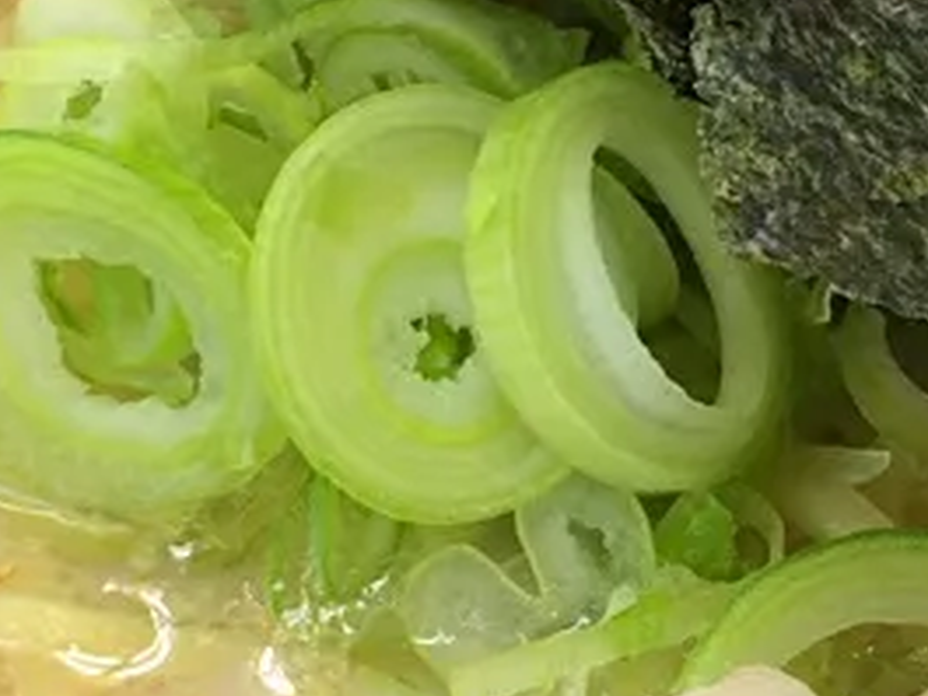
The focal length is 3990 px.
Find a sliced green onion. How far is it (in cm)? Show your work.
Pixel: (390, 313)
Edge pixels: (355, 106), (428, 522)
Span in the image = √((428 - 355)² + (522 - 106)²) = 422 px
Physical span ≈ 2.5 cm
Depth = focal length · physical span / span in the image = 3990 · 2.5 / 422 = 23.6 cm
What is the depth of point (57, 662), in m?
0.240
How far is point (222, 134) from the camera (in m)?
0.251
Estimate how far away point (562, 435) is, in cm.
23.1
